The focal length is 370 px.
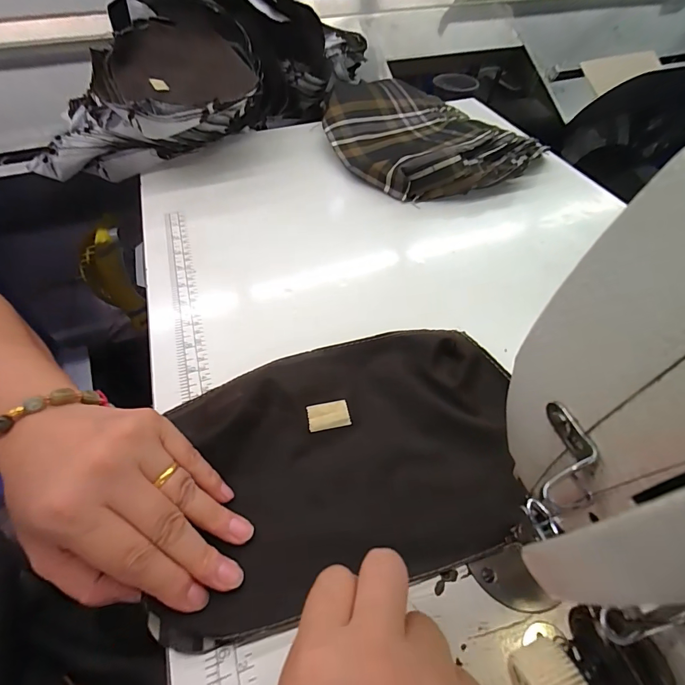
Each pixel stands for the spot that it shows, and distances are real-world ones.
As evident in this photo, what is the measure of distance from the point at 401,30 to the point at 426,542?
3.333ft

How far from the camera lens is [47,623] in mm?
284

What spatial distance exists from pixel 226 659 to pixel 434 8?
3.741 ft

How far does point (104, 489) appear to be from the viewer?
177 mm

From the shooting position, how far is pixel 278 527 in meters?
0.23

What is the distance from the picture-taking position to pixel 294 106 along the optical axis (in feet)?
1.85

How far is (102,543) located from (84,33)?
896mm

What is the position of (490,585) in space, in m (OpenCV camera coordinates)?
(0.083, 0.137, 0.208)

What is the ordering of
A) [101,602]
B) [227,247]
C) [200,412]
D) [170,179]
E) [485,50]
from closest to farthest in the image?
[101,602] → [200,412] → [227,247] → [170,179] → [485,50]

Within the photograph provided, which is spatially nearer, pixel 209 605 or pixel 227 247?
pixel 209 605

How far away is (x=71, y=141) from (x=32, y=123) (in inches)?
11.41

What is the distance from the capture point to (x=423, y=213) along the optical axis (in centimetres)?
43.4

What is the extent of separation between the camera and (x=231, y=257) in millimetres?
420

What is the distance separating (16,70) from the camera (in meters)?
0.64

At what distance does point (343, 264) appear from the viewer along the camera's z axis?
1.492 ft

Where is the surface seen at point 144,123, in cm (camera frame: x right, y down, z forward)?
(-21.6, -24.0, 40.5)

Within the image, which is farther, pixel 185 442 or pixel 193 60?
pixel 193 60

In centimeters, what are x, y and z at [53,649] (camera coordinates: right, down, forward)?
(-21.4, 22.7, 27.3)

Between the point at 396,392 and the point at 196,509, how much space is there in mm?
150

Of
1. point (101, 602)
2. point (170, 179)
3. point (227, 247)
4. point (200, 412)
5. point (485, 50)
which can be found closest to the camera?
point (101, 602)

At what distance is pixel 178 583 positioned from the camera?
0.627ft

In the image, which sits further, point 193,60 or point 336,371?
point 193,60

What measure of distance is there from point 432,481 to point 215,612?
14.4 cm
